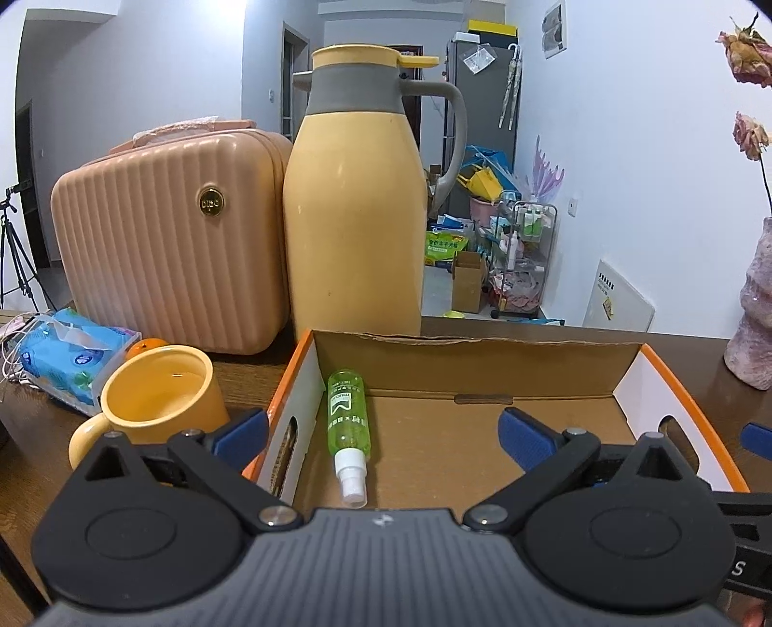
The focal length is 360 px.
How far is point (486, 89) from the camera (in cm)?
225.6
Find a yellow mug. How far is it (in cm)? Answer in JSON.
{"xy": [159, 405], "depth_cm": 26.1}
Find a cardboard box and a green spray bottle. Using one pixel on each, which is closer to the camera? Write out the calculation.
Cardboard box: at (483, 349), depth ≈ 30.5 cm
Green spray bottle: at (349, 425), depth ≈ 26.1 cm
Comparison: 26.1 < 30.5
Answer: green spray bottle
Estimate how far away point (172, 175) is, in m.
0.27
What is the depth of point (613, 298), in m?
1.12
